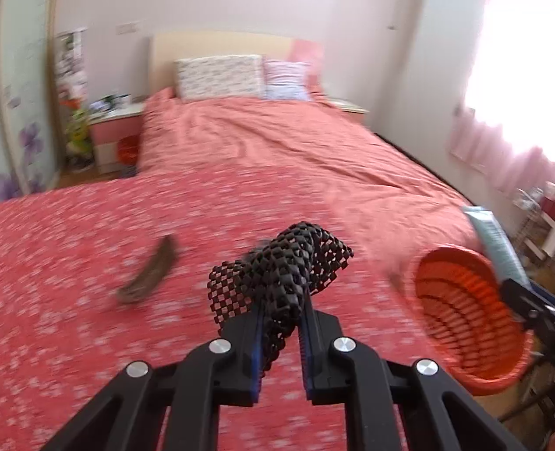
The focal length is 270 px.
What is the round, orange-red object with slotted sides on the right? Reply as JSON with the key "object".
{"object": "plastic basket"}
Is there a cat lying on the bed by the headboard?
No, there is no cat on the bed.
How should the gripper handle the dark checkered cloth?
Pinch it firmly by a bunched-up fold and lift it slowly so that it doesn't slip or snag.
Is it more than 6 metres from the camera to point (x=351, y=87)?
nope
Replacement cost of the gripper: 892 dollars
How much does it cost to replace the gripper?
892 dollars
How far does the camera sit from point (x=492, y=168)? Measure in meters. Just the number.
1.739
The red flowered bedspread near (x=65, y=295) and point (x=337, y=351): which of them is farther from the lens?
red flowered bedspread near (x=65, y=295)
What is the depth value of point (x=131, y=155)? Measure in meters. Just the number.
1.500
